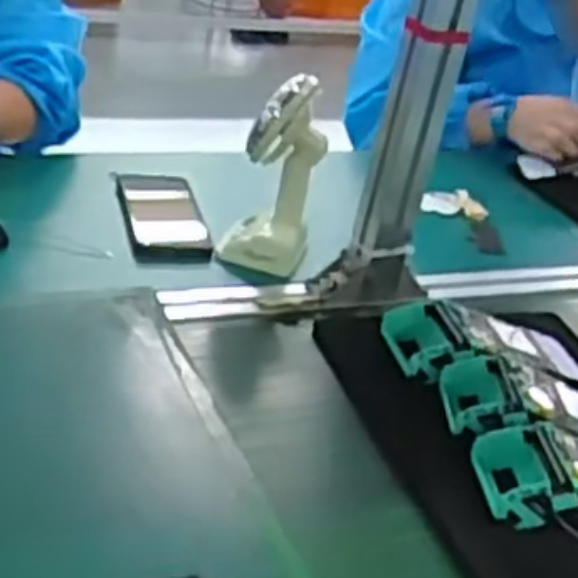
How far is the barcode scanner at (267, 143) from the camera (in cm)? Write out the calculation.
Edge pixels: (311, 75), (254, 271)
True size ≈ 18.8 cm
Apparent size = √((311 − 254)² + (271 − 75)²) = 204 px
Focal length ≈ 1010 px
Distance from the camera = focal length × true size ÷ apparent size = 1010 × 18.8 ÷ 204 = 93.1 cm
